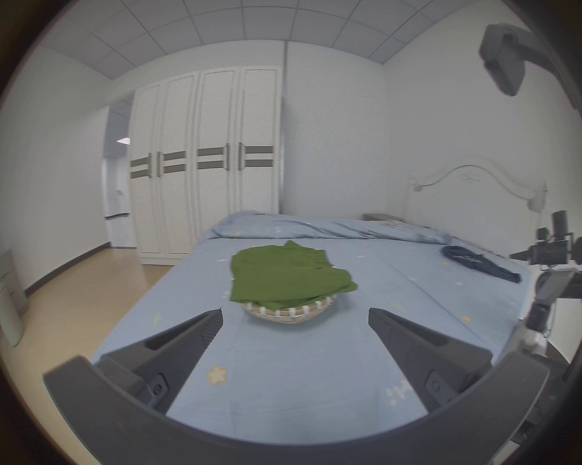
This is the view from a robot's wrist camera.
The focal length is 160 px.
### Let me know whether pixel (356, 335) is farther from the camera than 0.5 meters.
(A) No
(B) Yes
(A) No

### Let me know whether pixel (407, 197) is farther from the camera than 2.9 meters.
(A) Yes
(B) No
(B) No

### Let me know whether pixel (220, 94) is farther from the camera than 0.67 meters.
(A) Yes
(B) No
(A) Yes

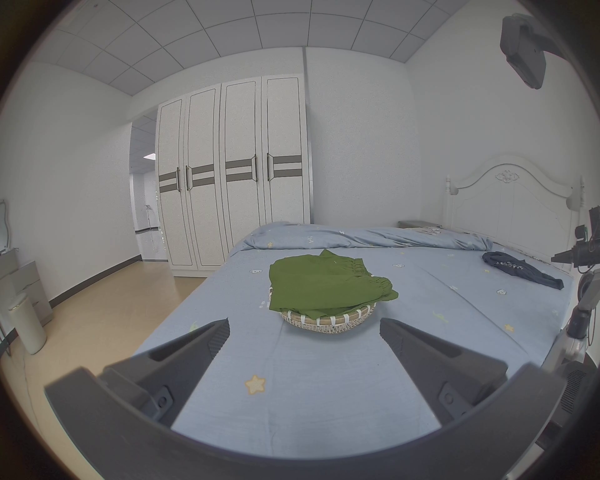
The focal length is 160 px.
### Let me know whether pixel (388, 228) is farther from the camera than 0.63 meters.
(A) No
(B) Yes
(B) Yes

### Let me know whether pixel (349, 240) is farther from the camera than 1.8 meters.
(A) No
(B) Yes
(A) No

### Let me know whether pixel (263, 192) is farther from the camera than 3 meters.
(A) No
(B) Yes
(A) No

